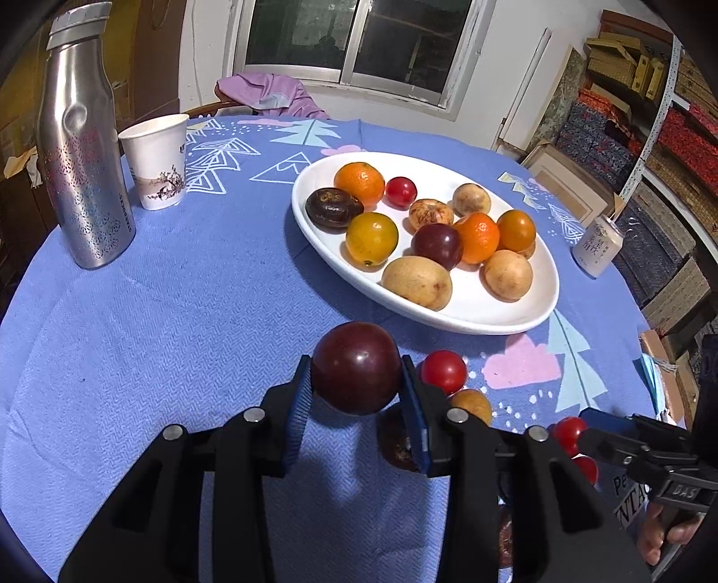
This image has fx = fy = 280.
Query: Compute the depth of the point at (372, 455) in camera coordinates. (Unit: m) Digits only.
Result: 0.124
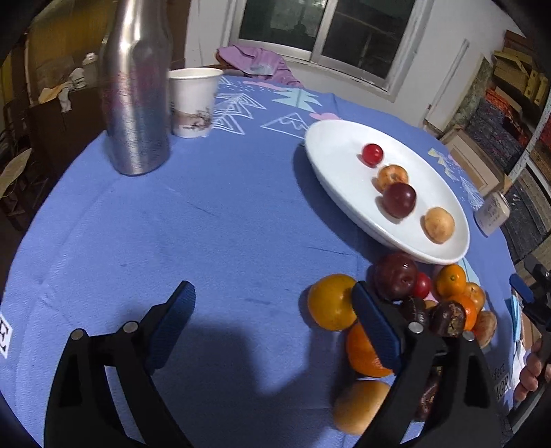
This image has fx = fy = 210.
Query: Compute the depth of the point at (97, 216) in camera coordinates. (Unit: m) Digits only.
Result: 0.142
